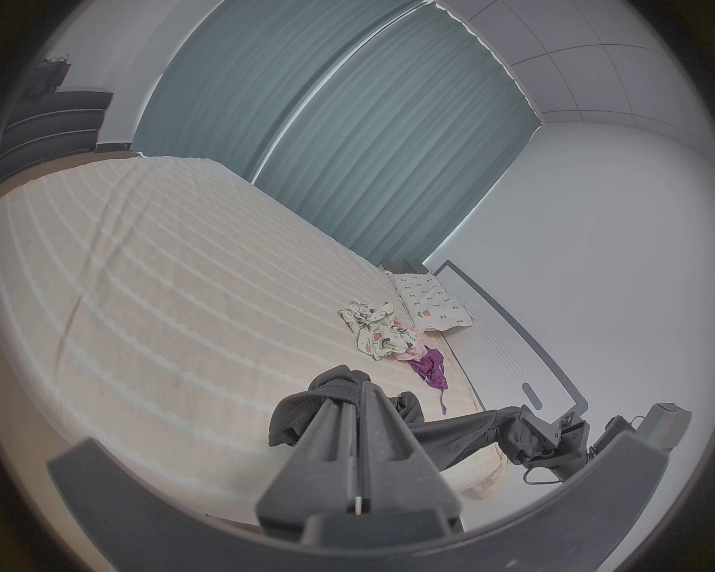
distance camera point <311, 174>
Answer in centimeters. 146.8 centimeters.
Point <191, 353> further away than point <387, 298>? No.
So how far away from us is point <462, 314> in this picture in centimeters? 116.6 centimeters.
Estimate the distance from the camera to point <431, 326>. Answer in centimeters. 110.7 centimeters.
